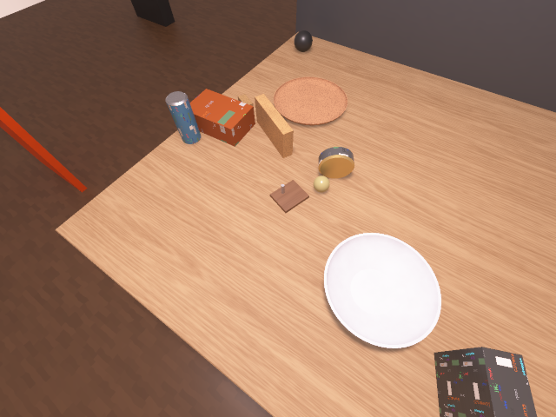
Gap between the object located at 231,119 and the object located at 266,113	0.3 inches
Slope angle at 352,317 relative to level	38°
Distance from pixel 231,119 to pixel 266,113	3.7 inches
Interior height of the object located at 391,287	1.9 inches
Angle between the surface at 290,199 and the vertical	90°
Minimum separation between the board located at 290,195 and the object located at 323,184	0.8 inches
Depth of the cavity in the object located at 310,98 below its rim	0.5 inches
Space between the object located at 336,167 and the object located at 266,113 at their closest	3.1 inches
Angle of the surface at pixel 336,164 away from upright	0°
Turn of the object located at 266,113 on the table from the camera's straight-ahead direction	26°
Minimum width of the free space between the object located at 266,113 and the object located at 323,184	4.4 inches
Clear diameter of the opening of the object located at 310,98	8.7 inches
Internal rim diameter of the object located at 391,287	7.7 inches
